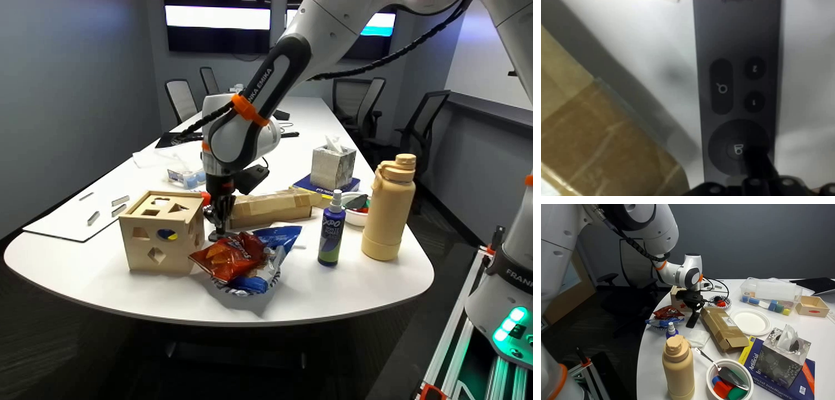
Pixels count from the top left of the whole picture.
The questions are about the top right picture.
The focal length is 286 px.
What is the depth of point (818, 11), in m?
0.156
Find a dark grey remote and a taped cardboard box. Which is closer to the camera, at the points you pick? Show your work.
Dark grey remote: at (737, 40), depth ≈ 15.6 cm
Taped cardboard box: at (567, 153), depth ≈ 10.9 cm
Comparison: 10.9 < 15.6
Answer: taped cardboard box
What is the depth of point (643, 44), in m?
0.162
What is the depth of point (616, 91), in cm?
17.2
